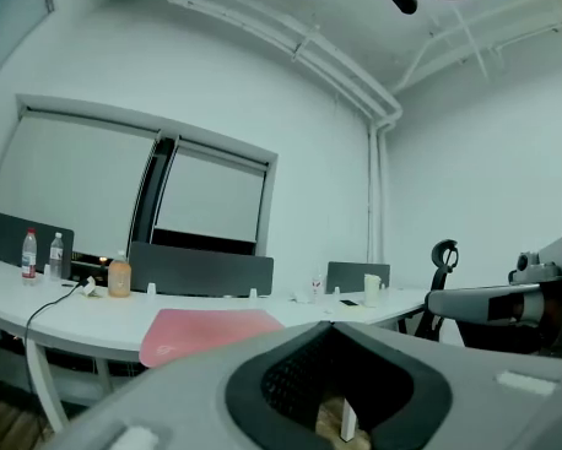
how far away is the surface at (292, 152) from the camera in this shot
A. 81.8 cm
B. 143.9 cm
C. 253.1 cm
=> B. 143.9 cm
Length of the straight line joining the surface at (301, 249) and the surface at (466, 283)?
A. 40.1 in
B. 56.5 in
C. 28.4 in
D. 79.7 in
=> B. 56.5 in
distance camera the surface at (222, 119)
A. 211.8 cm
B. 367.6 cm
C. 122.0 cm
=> C. 122.0 cm
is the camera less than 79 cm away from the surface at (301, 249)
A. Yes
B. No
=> B. No
